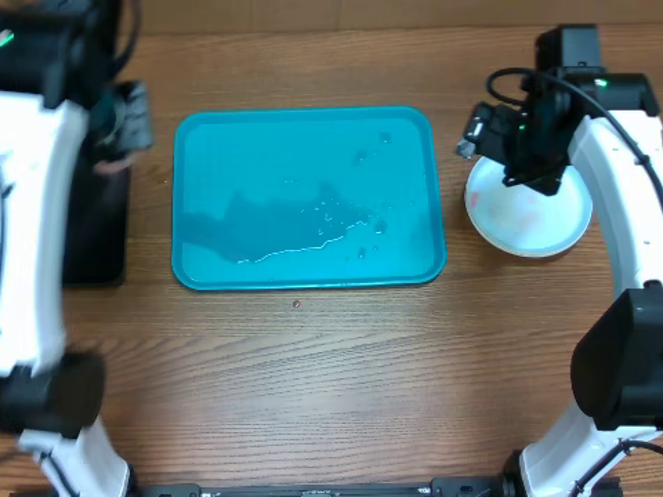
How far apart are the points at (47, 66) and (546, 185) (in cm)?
57.8
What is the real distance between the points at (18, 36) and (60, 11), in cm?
7.9
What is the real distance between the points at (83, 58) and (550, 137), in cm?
46.3
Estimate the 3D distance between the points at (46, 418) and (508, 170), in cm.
57.5
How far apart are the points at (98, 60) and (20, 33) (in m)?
0.060
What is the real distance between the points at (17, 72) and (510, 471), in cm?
65.1
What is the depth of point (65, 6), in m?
0.481
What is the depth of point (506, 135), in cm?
73.5
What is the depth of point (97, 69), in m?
0.458
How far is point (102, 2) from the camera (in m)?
0.506
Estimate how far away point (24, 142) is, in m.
0.414
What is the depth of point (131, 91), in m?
0.603
